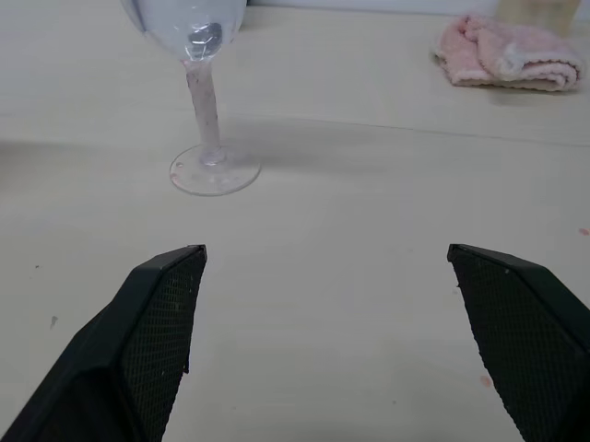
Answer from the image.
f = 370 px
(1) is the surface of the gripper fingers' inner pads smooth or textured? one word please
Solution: textured
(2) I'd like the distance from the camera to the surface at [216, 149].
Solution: 274 millimetres.
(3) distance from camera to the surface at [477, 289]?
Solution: 91 millimetres.
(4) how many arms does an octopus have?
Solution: eight arms
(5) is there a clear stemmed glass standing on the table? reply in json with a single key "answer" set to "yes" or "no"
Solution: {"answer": "yes"}
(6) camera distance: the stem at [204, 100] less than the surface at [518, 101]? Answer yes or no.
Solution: Yes.
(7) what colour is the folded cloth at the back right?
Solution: light pink
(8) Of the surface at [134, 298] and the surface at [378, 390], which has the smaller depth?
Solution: The surface at [134, 298].
